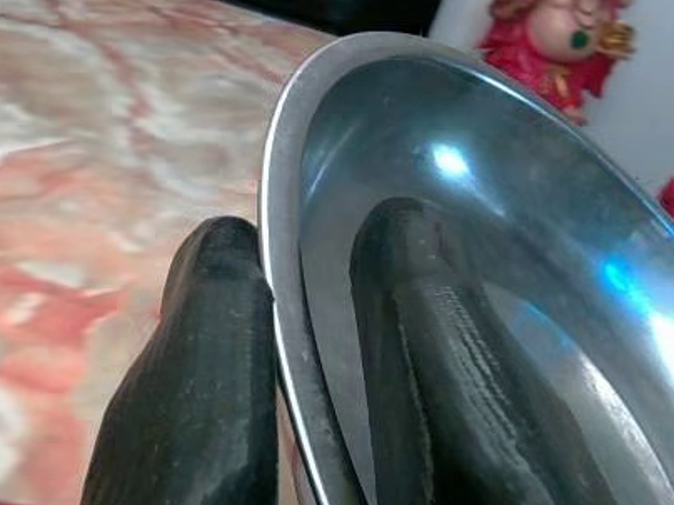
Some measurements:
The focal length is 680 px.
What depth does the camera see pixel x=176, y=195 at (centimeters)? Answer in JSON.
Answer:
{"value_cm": 42.9}
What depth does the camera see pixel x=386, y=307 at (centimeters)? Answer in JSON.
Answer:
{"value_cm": 7.8}
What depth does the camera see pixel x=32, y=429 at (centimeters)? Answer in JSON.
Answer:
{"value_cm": 24.6}
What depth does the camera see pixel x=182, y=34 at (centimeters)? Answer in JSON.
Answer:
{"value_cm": 75.0}
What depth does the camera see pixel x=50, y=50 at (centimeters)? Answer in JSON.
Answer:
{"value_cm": 57.4}
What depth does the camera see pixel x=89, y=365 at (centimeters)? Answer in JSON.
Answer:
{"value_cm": 28.1}
